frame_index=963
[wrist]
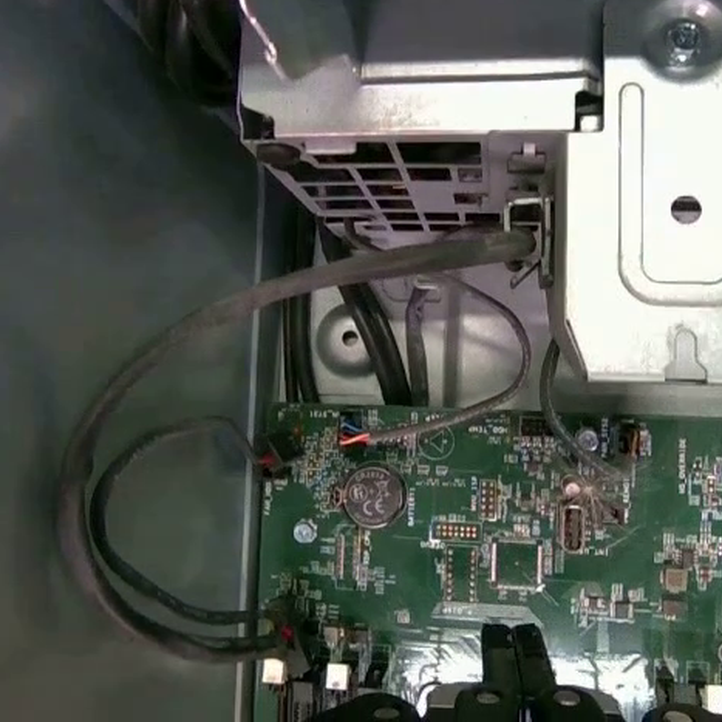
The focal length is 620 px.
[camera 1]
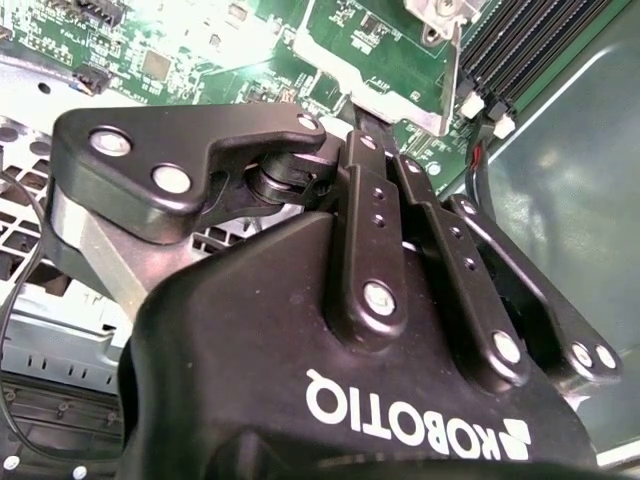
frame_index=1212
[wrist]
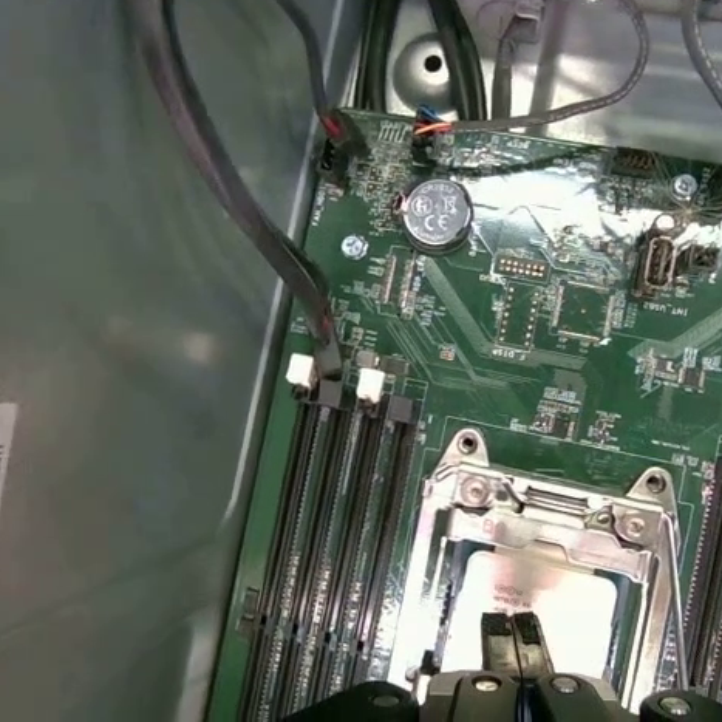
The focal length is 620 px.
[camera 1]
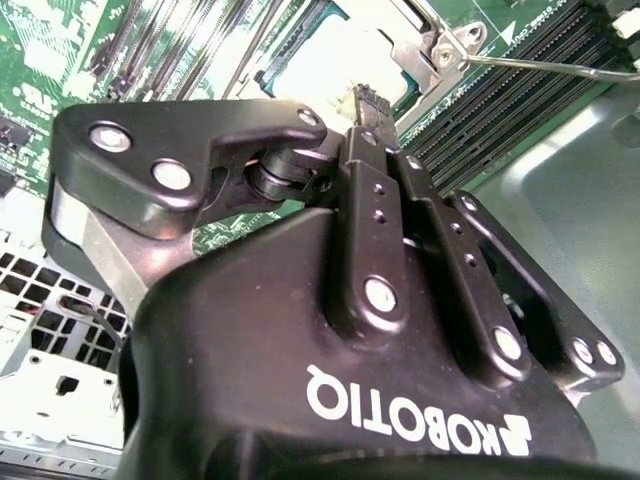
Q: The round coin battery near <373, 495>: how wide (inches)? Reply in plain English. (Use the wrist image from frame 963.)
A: I'd estimate 0.8 in.
